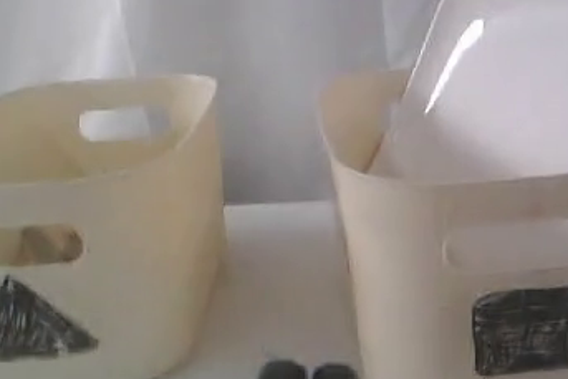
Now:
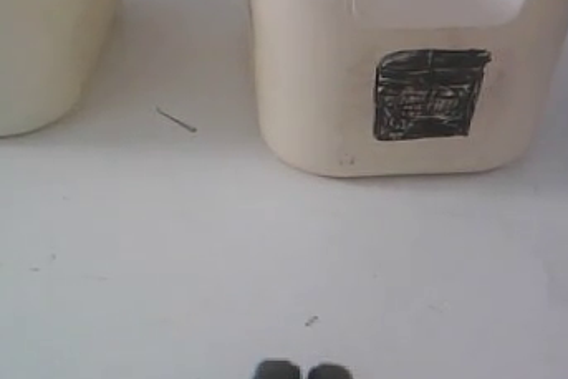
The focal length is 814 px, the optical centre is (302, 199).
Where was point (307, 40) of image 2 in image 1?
[403, 288]
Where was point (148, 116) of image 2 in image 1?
[255, 358]
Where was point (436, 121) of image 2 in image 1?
[537, 355]
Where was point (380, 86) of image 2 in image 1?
[477, 326]
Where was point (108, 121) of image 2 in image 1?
[218, 366]
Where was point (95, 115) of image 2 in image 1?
[206, 360]
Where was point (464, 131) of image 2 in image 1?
[566, 363]
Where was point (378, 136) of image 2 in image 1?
[480, 372]
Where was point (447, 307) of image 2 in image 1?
out of view
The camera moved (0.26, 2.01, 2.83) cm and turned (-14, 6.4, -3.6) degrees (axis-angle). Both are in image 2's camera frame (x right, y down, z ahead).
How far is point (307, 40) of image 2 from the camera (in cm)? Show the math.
In image 1: (403, 288)
Lens distortion: small
Corrected for the turn = (403, 288) rotated by (14, -6.4, 3.6) degrees = (312, 91)
Parallax in y = 91 - 40 = 51 px
Pixels from centre = 91 - 199 = -108 px
Depth = (focal length * move down - pixels from centre * move ahead) / parallax = (814 * 2.01 - (-108) * 2.83) / 51 = (1636.14 - (-305.64)) / 51 = 1941.78 / 51 = 38.1 cm
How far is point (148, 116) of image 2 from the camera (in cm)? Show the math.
In image 1: (255, 358)
Lens distortion: small
Corrected for the turn = (255, 358) rotated by (14, -6.4, 3.6) degrees = (160, 152)
Parallax in y = 152 - 116 = 36 px
Pixels from centre = 152 - 199 = -47 px
Depth = (focal length * move down - pixels from centre * move ahead) / parallax = (814 * 2.01 - (-47) * 2.83) / 36 = (1636.14 - (-133.01)) / 36 = 1769.15 / 36 = 49.1 cm
